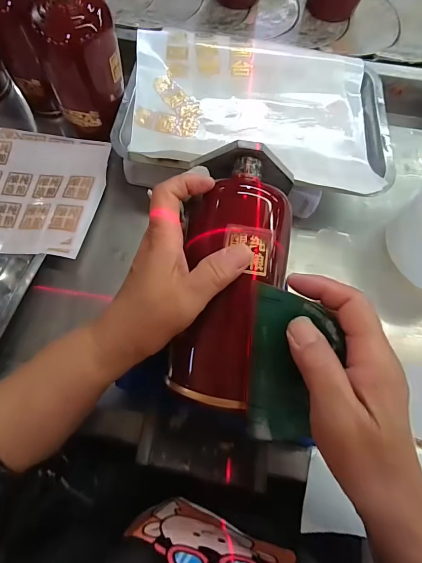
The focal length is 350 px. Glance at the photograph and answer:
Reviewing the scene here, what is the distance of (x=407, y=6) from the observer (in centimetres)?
50.0

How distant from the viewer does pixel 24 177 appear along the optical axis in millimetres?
391

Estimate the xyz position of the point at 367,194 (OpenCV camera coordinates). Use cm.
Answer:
(15.5, -9.1, 35.9)

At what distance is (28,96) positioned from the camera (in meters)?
0.39

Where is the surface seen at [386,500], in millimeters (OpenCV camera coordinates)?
(84, 102, 211)

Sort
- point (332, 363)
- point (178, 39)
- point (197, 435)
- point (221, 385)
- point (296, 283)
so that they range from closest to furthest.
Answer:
1. point (332, 363)
2. point (296, 283)
3. point (221, 385)
4. point (197, 435)
5. point (178, 39)

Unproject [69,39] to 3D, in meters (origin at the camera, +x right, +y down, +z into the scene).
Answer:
(-0.136, -0.233, 0.288)

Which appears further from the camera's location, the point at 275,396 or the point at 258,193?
the point at 258,193

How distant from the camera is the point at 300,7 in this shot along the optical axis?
49.0 cm

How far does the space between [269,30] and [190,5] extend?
133mm

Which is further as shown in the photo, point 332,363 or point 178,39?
point 178,39

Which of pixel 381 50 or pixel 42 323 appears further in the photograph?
pixel 381 50

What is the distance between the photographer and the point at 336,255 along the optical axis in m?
0.42

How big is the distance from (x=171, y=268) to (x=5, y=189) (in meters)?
0.28

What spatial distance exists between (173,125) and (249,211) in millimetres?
183

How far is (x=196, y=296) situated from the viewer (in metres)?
0.23

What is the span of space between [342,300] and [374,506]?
0.10 meters

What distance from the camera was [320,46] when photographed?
18.42 inches

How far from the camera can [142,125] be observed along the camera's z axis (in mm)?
373

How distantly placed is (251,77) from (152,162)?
18.6cm

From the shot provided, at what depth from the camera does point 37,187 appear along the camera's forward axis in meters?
0.39

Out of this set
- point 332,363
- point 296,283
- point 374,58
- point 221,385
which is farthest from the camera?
point 374,58

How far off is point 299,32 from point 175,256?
45.4cm
